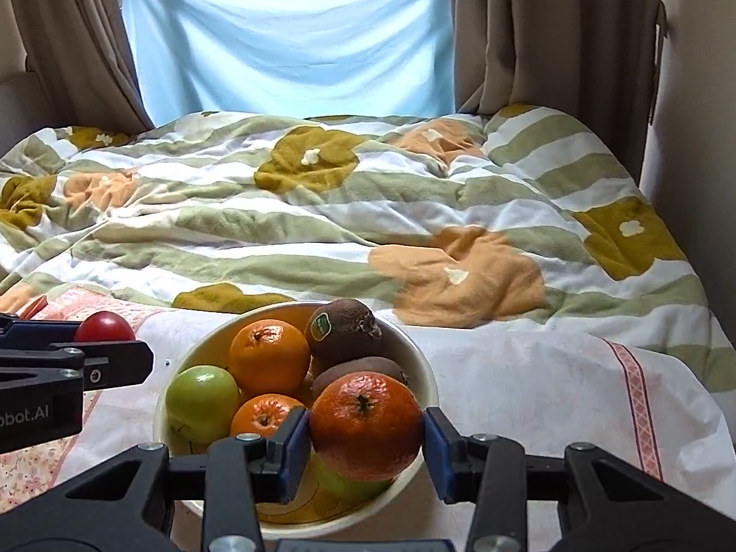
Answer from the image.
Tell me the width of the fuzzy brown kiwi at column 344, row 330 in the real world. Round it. 0.05 meters
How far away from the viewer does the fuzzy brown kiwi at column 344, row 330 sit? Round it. 0.31 meters
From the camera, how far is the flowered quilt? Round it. 0.76 meters
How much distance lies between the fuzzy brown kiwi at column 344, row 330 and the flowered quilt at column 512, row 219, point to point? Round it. 0.56 meters
